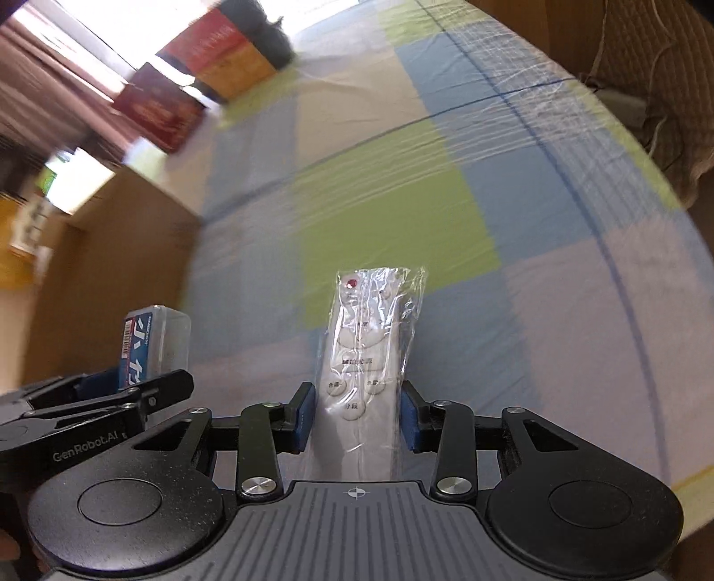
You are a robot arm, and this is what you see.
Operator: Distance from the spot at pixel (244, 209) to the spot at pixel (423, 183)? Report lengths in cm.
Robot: Approx. 19 cm.
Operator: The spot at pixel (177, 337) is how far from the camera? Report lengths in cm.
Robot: Approx. 19 cm.
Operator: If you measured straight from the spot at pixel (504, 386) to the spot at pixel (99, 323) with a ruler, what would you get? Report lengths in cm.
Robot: Approx. 32 cm.
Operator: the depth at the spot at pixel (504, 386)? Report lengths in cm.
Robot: Approx. 18 cm.
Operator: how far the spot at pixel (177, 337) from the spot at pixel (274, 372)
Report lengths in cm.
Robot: Approx. 8 cm.
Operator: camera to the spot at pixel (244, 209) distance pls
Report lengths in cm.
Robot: Approx. 33 cm.
